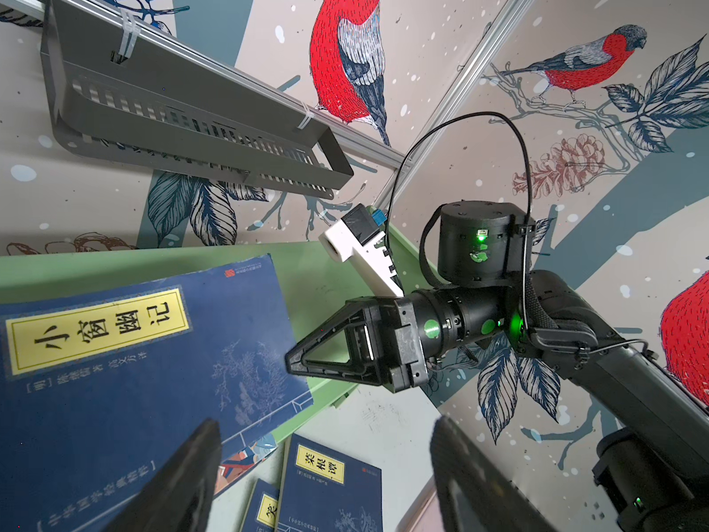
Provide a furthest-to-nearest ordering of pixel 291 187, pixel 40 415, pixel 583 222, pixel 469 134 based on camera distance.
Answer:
pixel 469 134 > pixel 583 222 > pixel 291 187 > pixel 40 415

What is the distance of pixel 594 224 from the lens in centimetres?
67.6

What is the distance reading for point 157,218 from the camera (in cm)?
51.5

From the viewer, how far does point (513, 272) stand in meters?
0.27

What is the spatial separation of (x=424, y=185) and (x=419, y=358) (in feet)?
2.40

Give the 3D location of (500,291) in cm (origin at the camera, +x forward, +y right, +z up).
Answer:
(30.0, 13.6, -2.2)

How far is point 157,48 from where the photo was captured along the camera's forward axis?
317 millimetres

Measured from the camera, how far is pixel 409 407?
0.79 metres

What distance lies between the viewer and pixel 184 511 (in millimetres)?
70

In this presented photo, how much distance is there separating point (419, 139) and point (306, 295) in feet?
2.16

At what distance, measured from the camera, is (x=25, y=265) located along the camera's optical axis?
0.669ft

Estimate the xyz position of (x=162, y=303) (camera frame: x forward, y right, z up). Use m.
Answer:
(0.207, -0.141, -0.026)

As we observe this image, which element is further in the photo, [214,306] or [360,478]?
[360,478]

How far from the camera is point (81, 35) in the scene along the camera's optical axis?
27.1 centimetres

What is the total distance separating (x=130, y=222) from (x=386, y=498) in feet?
2.17

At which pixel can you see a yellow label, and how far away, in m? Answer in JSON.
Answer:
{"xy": [98, 331], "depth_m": 0.174}

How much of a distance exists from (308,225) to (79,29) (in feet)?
1.96

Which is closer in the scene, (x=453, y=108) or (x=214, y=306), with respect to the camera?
(x=214, y=306)
